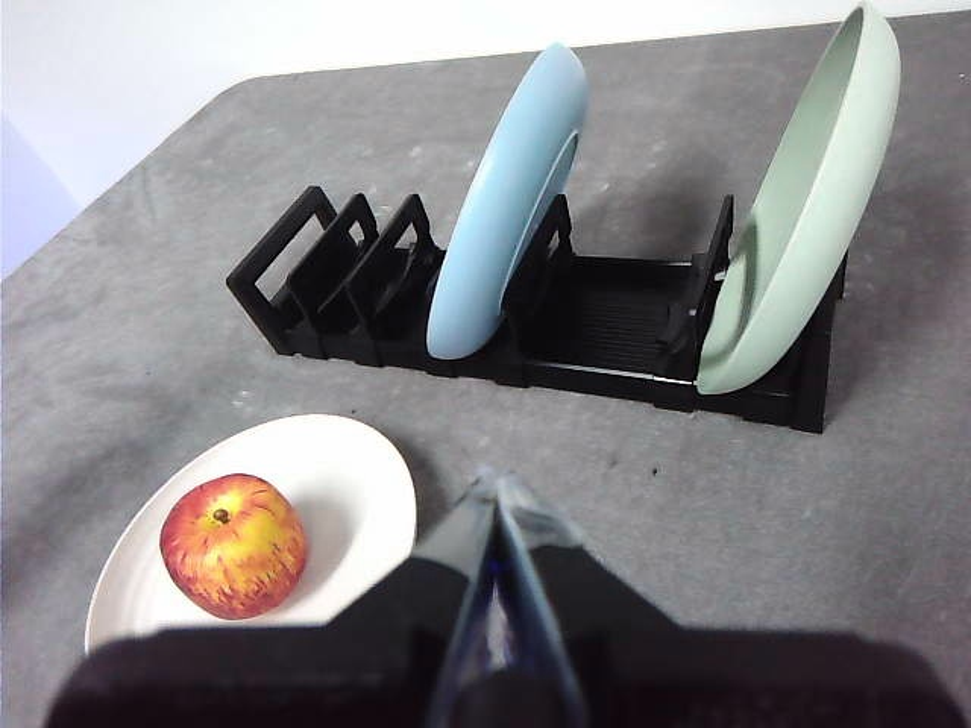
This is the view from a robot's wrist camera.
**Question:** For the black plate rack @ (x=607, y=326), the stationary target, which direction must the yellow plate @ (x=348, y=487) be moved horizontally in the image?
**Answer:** Right

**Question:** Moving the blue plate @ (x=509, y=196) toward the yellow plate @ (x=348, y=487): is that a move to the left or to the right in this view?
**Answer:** Left

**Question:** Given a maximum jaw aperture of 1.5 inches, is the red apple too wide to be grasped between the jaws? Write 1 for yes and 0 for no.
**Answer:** 1

